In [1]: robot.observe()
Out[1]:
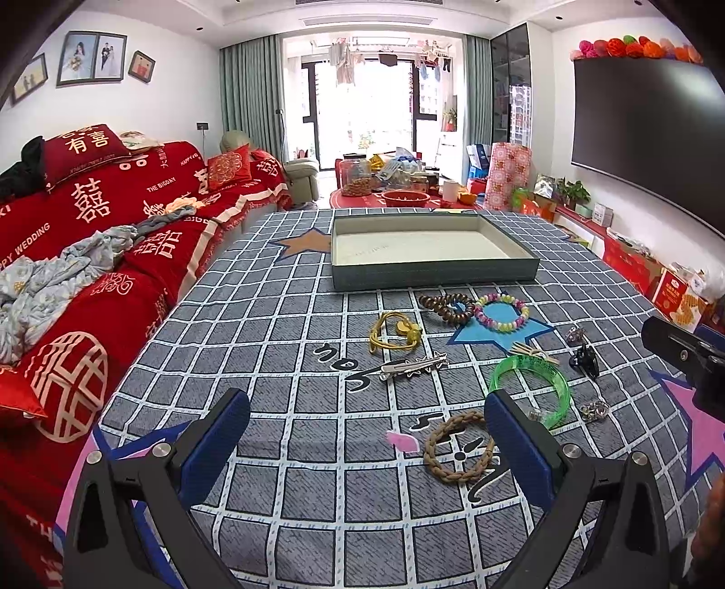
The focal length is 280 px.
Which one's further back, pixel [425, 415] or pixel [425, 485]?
Pixel [425, 415] is the farther one.
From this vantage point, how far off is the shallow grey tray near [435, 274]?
Approximately 33.2 centimeters.
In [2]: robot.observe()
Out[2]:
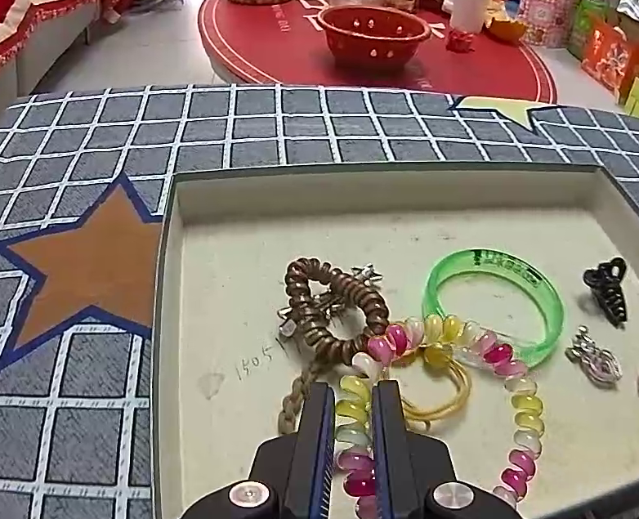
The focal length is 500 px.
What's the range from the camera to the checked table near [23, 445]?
The depth is 18.7 centimeters.
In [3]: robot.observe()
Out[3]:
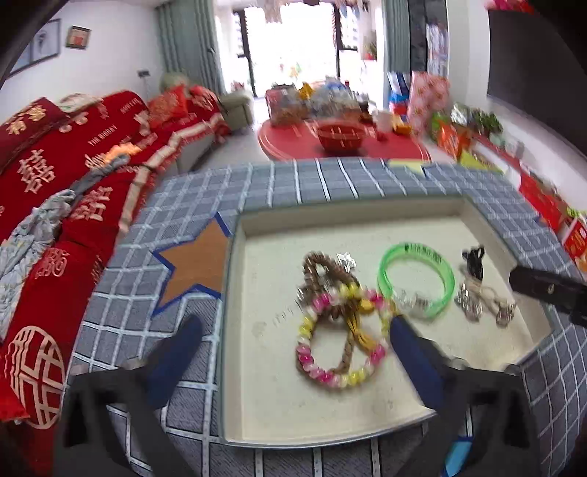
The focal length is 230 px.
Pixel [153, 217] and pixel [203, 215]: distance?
Around 9.7 centimeters.
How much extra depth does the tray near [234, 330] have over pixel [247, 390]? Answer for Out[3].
Just about 2.3 centimeters.
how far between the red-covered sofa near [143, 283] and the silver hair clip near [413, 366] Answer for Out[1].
Looks like 89.9 centimeters.
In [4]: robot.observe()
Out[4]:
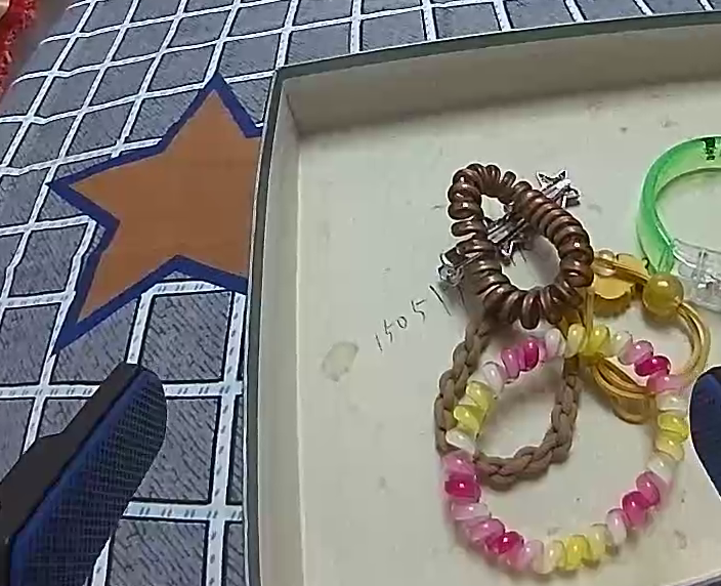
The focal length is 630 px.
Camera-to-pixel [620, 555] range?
Roughly 15.0 centimeters.
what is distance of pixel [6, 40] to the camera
Looks like 86.7 centimeters.
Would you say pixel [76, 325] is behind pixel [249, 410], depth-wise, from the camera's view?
Yep.
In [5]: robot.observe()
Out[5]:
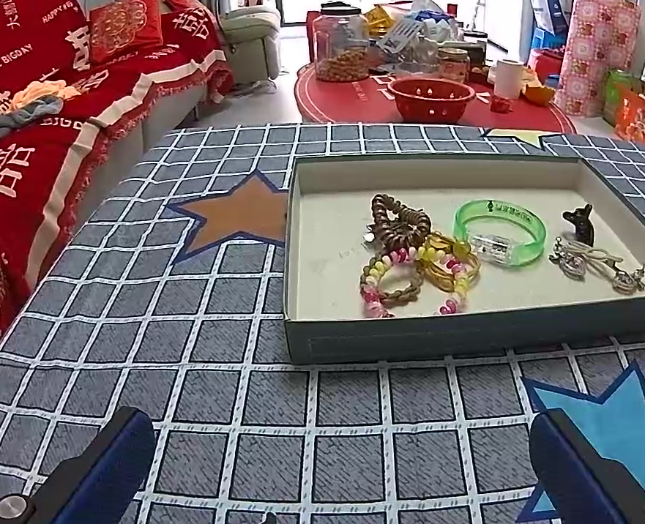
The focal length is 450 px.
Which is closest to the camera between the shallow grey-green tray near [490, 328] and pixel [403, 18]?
The shallow grey-green tray near [490, 328], it seems.
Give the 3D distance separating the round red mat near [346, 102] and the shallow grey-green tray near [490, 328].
Around 89.4 centimeters, point to point.
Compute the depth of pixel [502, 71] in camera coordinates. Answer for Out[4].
24.3 centimeters.
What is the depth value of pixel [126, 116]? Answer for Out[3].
120.5 centimeters or so.
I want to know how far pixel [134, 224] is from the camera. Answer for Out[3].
Close to 29.5 centimeters.
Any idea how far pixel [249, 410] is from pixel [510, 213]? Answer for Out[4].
About 11.0 centimeters apart.
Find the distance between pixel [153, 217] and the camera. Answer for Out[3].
Estimated at 30.2 centimeters.
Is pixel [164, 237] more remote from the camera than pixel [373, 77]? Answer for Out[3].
Nope.
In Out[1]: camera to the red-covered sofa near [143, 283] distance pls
69.3 centimeters or so.
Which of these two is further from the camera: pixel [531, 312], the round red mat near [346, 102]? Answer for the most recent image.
The round red mat near [346, 102] is more distant.
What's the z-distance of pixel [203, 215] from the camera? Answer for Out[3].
It's roughly 29.0 centimeters from the lens.
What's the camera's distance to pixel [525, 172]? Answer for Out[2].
Roughly 30.8 centimeters.
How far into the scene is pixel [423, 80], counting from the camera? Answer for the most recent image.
Roughly 93.2 centimeters.
